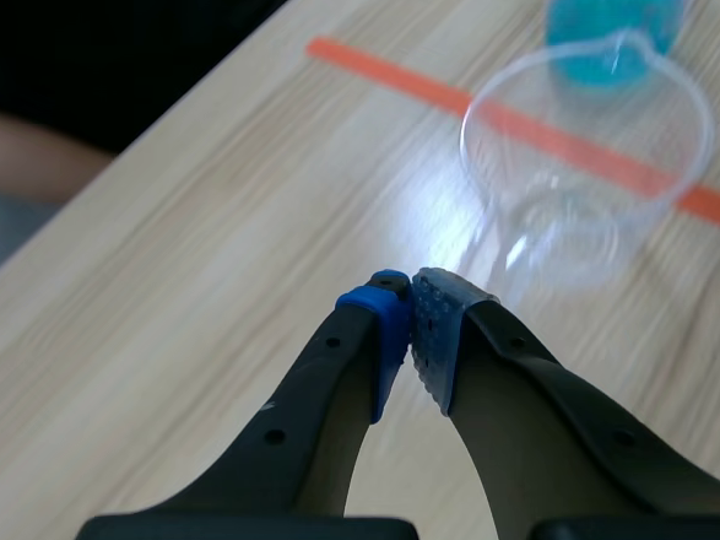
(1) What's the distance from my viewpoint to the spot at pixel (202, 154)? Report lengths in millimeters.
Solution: 373 mm
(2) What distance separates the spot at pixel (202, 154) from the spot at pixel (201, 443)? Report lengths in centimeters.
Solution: 21.7 cm
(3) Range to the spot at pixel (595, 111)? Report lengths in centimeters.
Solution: 29.8 cm
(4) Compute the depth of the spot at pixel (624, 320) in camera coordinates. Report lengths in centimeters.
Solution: 23.5 cm
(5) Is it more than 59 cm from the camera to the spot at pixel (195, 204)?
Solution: no
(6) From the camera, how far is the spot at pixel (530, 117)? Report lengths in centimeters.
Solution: 30.9 cm
